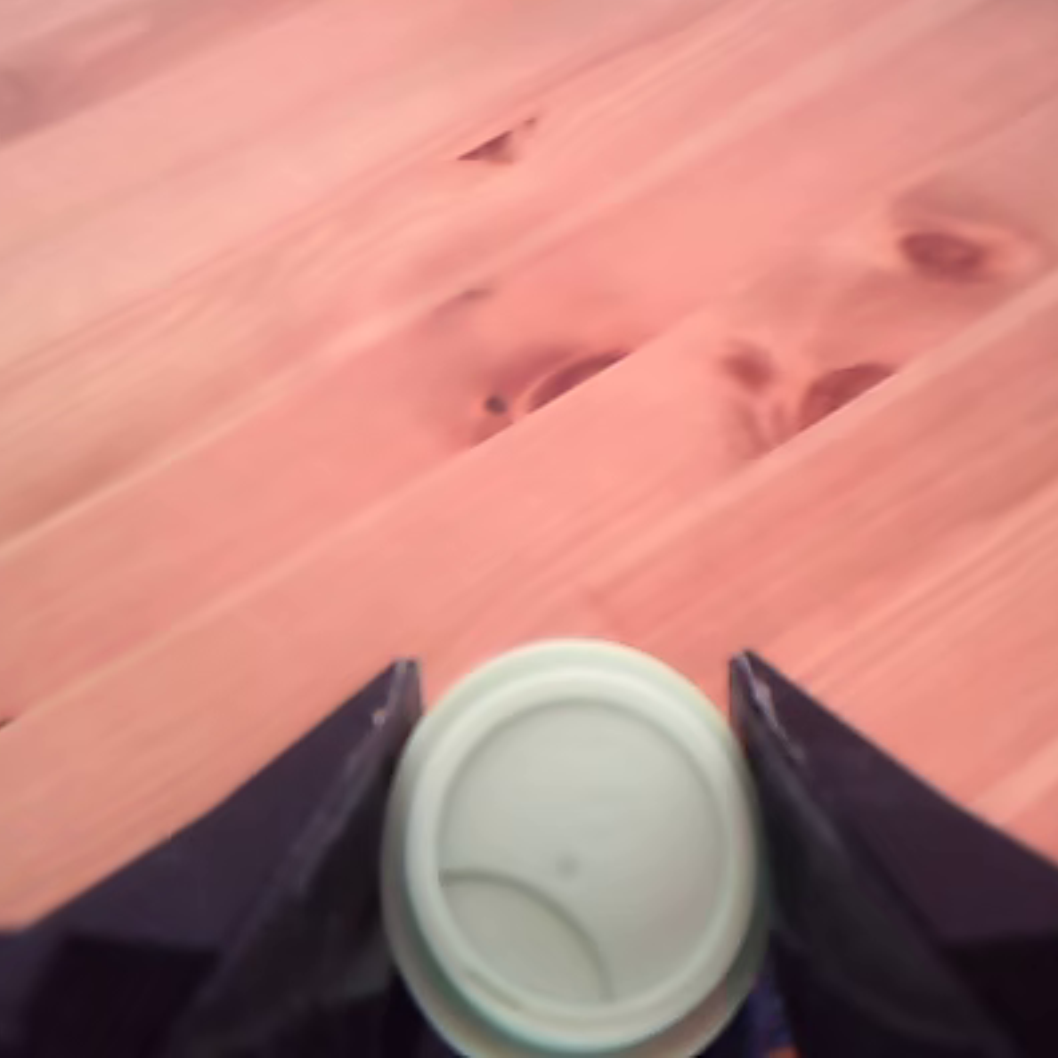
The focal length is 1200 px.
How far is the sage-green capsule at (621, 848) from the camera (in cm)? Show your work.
Real size ≈ 3.3 cm
Endpoints: (383, 848), (760, 848)
Size in the image = 760 - 383 = 377 px
Distance from the camera = focal length · real size / size in the image = 1200 · 3.3 / 377 = 10.5 cm
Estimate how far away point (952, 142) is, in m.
0.36
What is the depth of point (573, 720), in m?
0.11
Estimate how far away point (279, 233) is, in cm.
36.9
